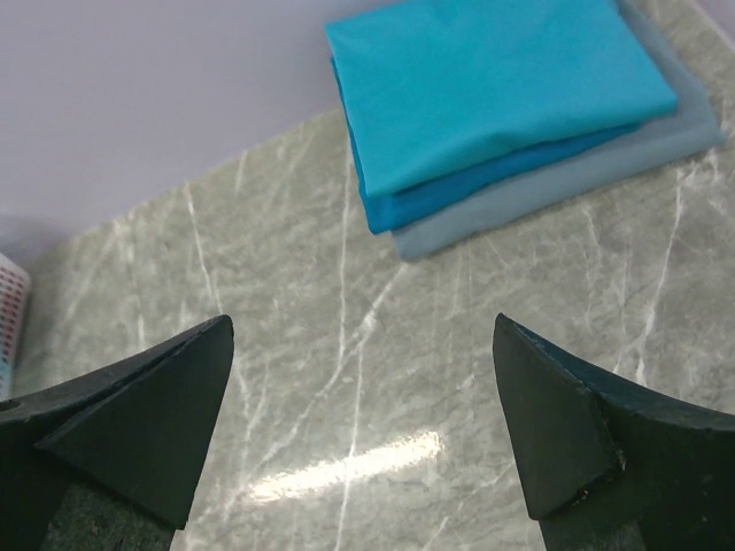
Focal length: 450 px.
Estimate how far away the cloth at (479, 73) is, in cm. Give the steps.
Physical size ~ 22.3 cm
Endpoints: (347, 111), (629, 31)
Size in pixels = sqrt((629 - 347)**2 + (111 - 31)**2) = 293 px
Distance = focal length * physical size / size in pixels = 450 * 22.3 / 293 = 34.2 cm
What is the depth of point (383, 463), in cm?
36.0
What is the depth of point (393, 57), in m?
0.390
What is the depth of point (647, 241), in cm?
34.7
